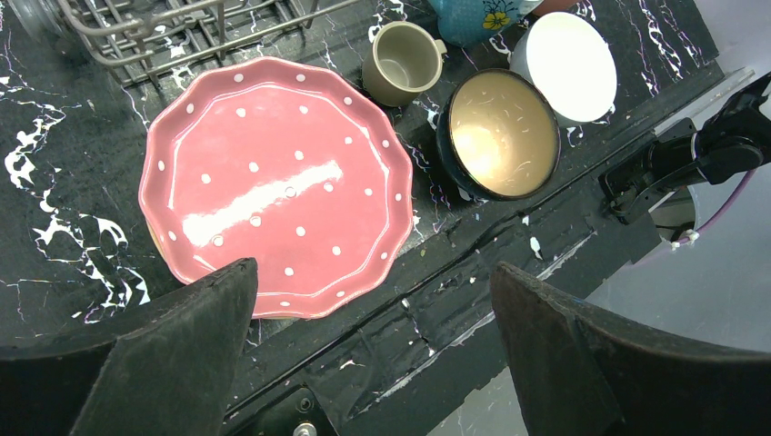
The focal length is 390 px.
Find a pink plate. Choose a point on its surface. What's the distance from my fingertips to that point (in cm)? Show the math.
Where the fingertips would meet: pixel (372, 268), depth ≈ 14.9 cm
Pink plate: pixel (276, 185), depth ≈ 29.6 cm
Forward = object depth - fingertip depth = 29.6 - 14.9 = 14.7 cm
Right of the fingertips ≈ -7.4 cm
Down from the fingertips ≈ -4.5 cm
Straight-line distance = sqrt(forward^2 + right^2 + down^2) = sqrt(14.7^2 + (-7.4)^2 + (-4.5)^2) = 17.1 cm
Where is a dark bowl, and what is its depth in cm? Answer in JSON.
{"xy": [496, 127], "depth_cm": 40.3}
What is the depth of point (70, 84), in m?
0.300
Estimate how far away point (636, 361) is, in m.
0.066
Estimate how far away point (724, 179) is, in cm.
42.2
